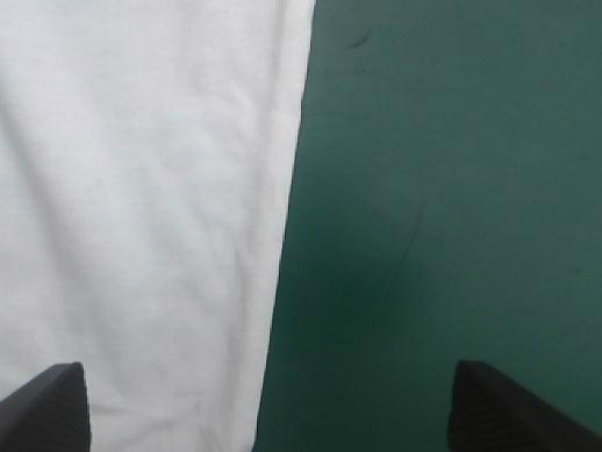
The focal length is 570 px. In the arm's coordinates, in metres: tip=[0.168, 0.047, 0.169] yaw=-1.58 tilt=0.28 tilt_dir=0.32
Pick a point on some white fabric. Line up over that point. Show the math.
White fabric: at (91, 151)
Going straight down, the gripper lands at: (285, 311)
Error right in the image ≈ -0.073 m
Error up in the image ≈ 0.058 m
Image right, in the arm's axes = (cos(yaw), sin(yaw)) = (cos(-1.58), sin(-1.58)) = (-0.009, -1.000)
Image up, in the arm's axes = (-sin(yaw), cos(yaw)) = (1.000, -0.009)
Move = error right · image right + error up · image up = -0.073 · (-0.009, -1.000) + 0.058 · (1.000, -0.009) = (0.059, 0.072) m
Goal = tip + move = (0.168, 0.047) + (0.059, 0.072) = (0.227, 0.119) m
Distance to move = √(0.059² + 0.072²) = 0.093 m
Lined up already (within 0.02 m)? 0.093 ≥ 0.02, so no
